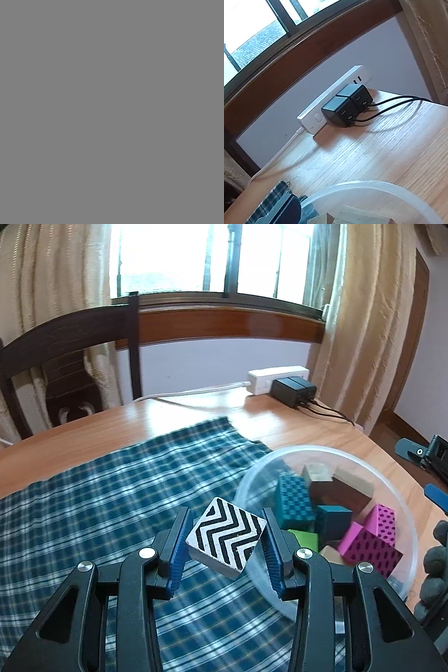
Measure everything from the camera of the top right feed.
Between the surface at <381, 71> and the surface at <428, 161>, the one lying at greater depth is the surface at <381, 71>.
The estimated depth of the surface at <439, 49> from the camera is 82.6 cm.
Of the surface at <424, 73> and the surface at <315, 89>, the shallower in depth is the surface at <315, 89>.
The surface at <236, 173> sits 61.5 cm from the camera.
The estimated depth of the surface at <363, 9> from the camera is 77.5 cm.
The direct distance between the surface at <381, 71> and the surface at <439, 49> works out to 29.0 cm.
